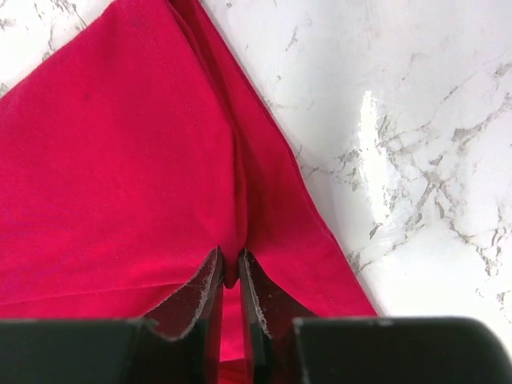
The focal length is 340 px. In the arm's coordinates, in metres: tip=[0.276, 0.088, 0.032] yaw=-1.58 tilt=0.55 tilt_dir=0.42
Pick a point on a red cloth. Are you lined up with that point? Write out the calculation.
Red cloth: pixel (136, 156)
Spot straight below the gripper: (232, 252)
Error right in the image ≈ -0.048 m
Error up in the image ≈ 0.039 m
Image right, in the arm's axes = (cos(yaw), sin(yaw)) = (cos(-1.58), sin(-1.58)) = (-0.009, -1.000)
Image up, in the arm's axes = (-sin(yaw), cos(yaw)) = (1.000, -0.009)
Move = error right × image right + error up × image up = -0.048 × (-0.009, -1.000) + 0.039 × (1.000, -0.009) = (0.039, 0.048) m
Goal = tip + move = (0.276, 0.088) + (0.039, 0.048) = (0.315, 0.136) m
Distance to move = √(0.039² + 0.048²) = 0.062 m
Lined up (within 0.02 m)? 0.062 ≥ 0.02, so no
